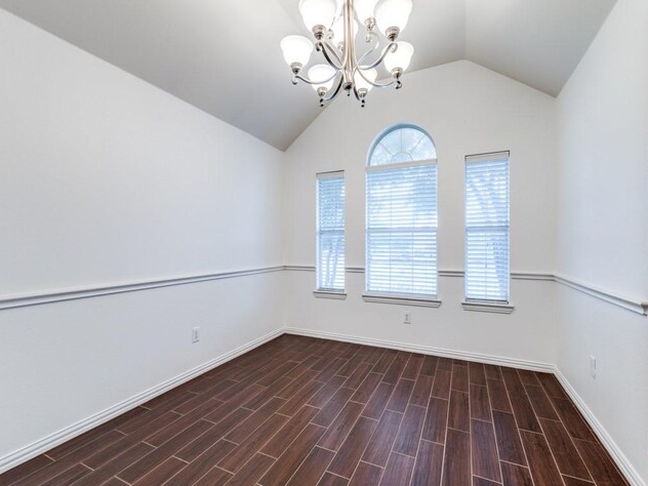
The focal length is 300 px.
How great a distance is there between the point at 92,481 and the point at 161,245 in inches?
59.8

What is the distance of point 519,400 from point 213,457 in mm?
2218

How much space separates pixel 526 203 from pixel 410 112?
4.96ft

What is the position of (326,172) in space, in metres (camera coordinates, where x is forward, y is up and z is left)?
(3.78, 0.89, -0.03)

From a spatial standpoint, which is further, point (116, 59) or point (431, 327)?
point (431, 327)

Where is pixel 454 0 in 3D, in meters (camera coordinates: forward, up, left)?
(2.26, 1.84, -0.99)

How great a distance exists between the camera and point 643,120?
1.46m

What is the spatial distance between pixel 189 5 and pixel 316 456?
296 centimetres

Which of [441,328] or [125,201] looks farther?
[441,328]

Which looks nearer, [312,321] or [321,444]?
[321,444]

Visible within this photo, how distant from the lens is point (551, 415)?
210 cm

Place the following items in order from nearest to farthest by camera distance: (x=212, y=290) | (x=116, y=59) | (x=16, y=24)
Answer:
(x=16, y=24)
(x=116, y=59)
(x=212, y=290)

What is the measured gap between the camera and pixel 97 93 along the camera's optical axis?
2.01 meters

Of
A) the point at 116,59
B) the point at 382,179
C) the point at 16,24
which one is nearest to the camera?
the point at 16,24

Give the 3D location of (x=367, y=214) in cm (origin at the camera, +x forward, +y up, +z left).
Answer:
(358, 34, -52)

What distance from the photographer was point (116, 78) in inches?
83.1

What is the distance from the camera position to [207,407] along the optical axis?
2.24 metres

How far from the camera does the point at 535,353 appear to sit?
9.26ft

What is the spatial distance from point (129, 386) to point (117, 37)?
7.92 ft

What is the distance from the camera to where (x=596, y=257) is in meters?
1.96

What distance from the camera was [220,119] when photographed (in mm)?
3013

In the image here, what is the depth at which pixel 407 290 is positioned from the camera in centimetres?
338

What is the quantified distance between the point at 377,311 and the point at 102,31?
3.35m
